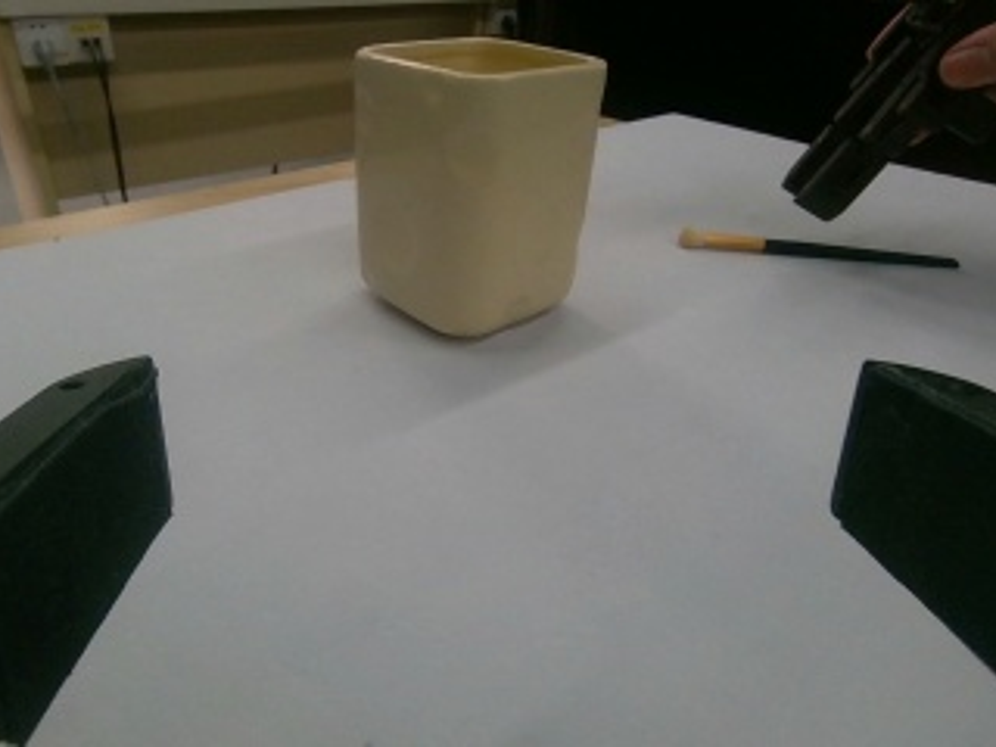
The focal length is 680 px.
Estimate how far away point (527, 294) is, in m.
0.298
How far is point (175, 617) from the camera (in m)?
0.179
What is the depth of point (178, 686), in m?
0.163
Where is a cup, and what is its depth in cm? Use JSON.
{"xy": [477, 188], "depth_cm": 25.5}
